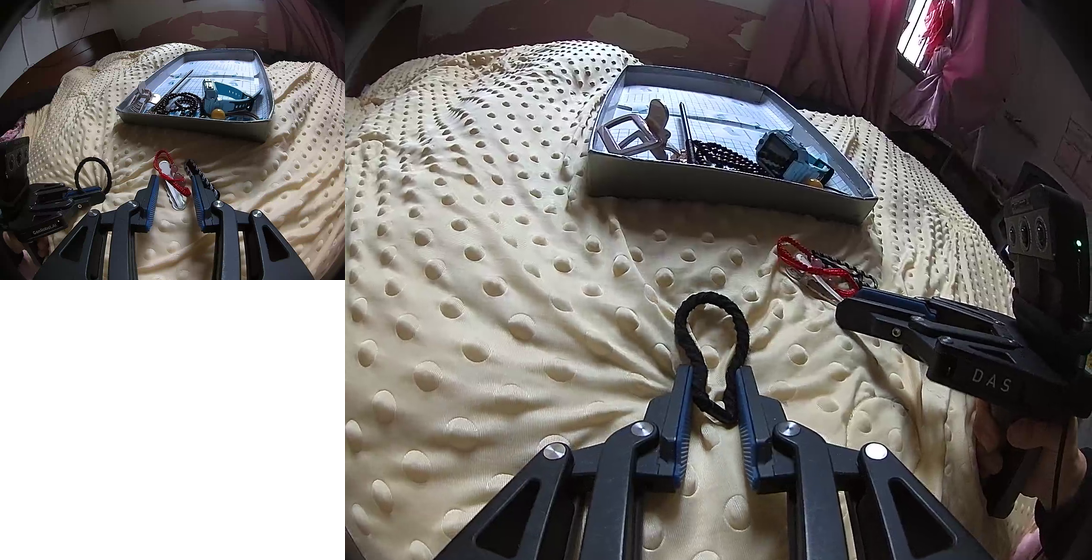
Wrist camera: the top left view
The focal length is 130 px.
How far away from the viewer does the metal clip at (141, 96) sit?
A. 32 cm
B. 48 cm
C. 22 cm
Answer: C
Out of the silver hair clip at (175, 194) and the grey tray at (194, 126), which one is the farther away?
A. the grey tray
B. the silver hair clip
Answer: A
camera to the spot at (168, 227) distance pls
A. 1 cm
B. 2 cm
C. 5 cm
D. 10 cm
Answer: D
Is the spot at (157, 59) farther from the camera than the spot at (242, 147), or is it the other way around?
A. the spot at (157, 59)
B. the spot at (242, 147)
Answer: A
Which one is closer to the lens, the spot at (211, 193) or the spot at (182, 144), in this image?
A. the spot at (211, 193)
B. the spot at (182, 144)
Answer: A
